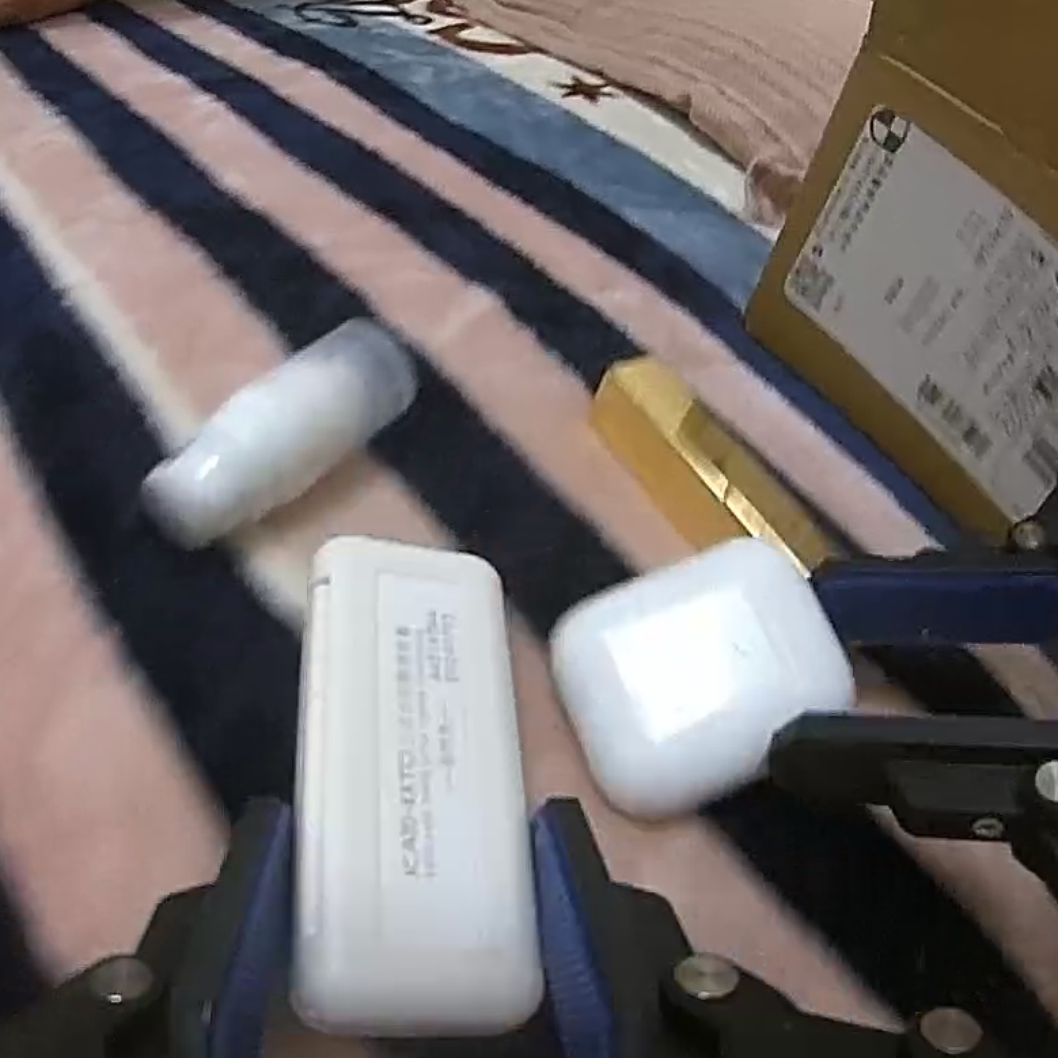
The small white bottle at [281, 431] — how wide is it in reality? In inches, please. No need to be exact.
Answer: approximately 1 in
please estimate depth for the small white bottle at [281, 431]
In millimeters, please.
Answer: approximately 157 mm
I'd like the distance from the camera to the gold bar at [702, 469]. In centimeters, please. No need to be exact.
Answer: approximately 18 cm
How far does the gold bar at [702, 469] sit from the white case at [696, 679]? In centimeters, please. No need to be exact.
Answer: approximately 6 cm
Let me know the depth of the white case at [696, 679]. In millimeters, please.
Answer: approximately 138 mm
